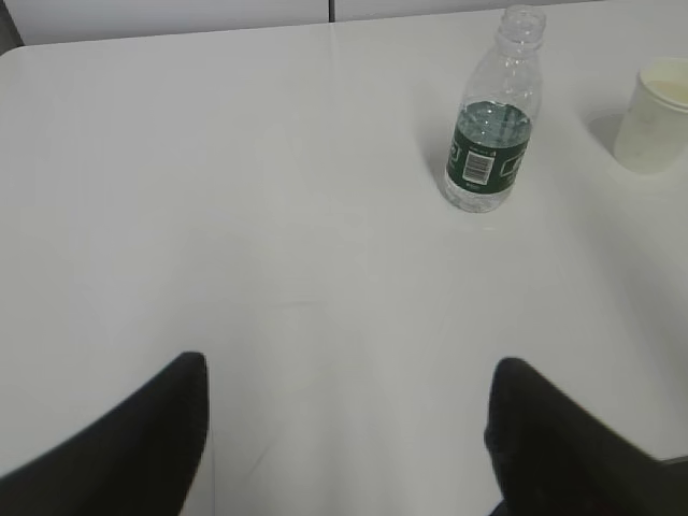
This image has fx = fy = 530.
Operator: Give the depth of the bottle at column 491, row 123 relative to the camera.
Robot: ~393 mm
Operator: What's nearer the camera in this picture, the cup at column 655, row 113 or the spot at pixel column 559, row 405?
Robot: the spot at pixel column 559, row 405
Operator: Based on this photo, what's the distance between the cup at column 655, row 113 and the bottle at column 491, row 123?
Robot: ~163 mm
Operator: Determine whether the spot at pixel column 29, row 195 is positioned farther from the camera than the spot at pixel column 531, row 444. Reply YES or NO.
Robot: YES
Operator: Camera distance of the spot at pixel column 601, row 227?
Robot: ~448 mm
